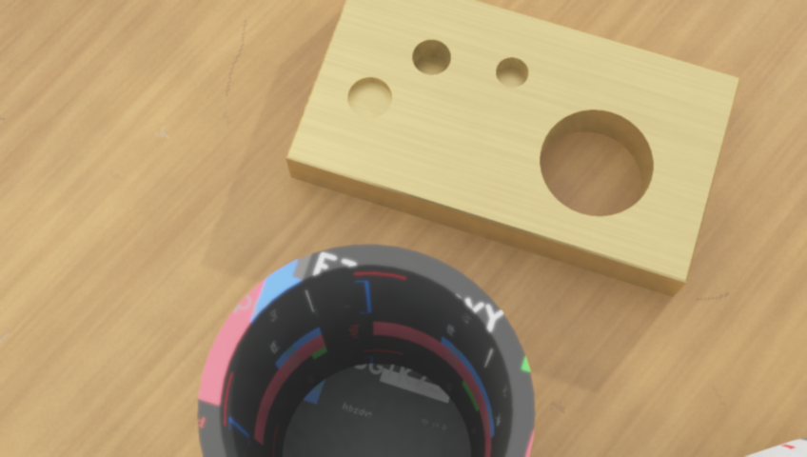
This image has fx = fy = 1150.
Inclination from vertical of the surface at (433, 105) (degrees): 90
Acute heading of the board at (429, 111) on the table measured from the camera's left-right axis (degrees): 18
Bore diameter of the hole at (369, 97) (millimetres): 12
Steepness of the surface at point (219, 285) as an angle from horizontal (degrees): 0
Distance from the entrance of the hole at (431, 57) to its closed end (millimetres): 10
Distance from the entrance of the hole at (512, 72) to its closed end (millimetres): 6
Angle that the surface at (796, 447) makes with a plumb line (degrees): 19
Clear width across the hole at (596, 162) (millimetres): 30
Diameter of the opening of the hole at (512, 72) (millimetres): 9
